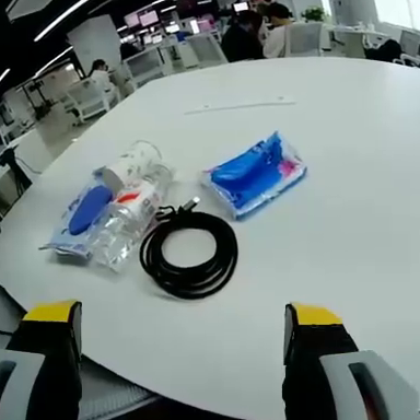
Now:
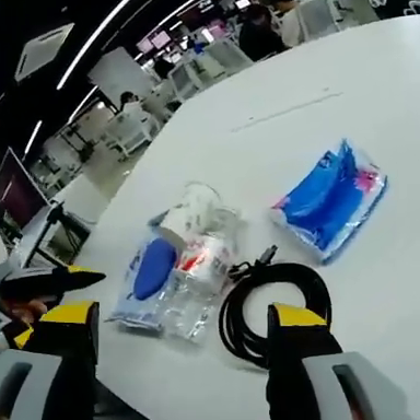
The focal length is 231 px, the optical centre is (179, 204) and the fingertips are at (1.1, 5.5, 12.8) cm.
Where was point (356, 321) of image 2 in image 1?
[259, 268]
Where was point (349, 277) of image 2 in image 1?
[257, 234]
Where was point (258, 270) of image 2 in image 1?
[180, 216]
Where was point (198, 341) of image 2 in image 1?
[119, 270]
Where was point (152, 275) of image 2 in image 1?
[88, 215]
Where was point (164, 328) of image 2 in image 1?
[91, 257]
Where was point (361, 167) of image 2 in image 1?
[286, 157]
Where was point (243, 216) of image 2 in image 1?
[176, 176]
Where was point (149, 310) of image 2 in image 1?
[80, 242]
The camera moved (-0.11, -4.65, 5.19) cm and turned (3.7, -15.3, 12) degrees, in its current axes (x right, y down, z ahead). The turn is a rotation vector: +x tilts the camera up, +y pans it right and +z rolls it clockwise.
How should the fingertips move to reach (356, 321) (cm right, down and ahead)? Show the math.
Match in image 1: (259, 268)
Lens distortion: too large to triangulate
Depth ≈ 13.4 cm
Right of the camera ≈ 15.0 cm
Down from the camera ≈ 9.9 cm
From the fingertips = (right, down, depth) - fingertips = (15.0, 9.9, 13.4) - (1.1, 5.5, 12.8) = (13.9, 4.4, 0.6) cm
Between the fingers? no
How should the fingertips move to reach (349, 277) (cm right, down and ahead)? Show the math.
Match in image 1: (257, 234)
Lens distortion: too large to triangulate
Depth ≈ 16.5 cm
Right of the camera ≈ 15.9 cm
Down from the camera ≈ 6.8 cm
From the fingertips = (right, down, depth) - fingertips = (15.9, 6.8, 16.5) - (1.1, 5.5, 12.8) = (14.8, 1.3, 3.7) cm
Between the fingers? no
